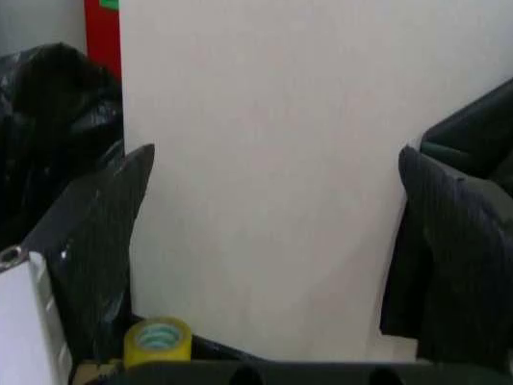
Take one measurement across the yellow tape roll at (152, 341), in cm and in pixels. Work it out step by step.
True span ≈ 11.7 cm
Opposite edges: (124, 345), (190, 336)
Apparent span = √((190 − 124)² + (345 − 336)²) = 67 px
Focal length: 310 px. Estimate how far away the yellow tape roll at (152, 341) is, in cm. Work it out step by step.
Distance from the camera = focal length × true span ÷ apparent span = 310 × 11.7 ÷ 67 = 54.1 cm
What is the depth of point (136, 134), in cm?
53.0
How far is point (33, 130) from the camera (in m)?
0.449
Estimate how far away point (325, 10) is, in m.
0.413
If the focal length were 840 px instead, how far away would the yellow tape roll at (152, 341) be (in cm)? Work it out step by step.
Distance from the camera = focal length × true span ÷ apparent span = 840 × 11.7 ÷ 67 = 146.7 cm
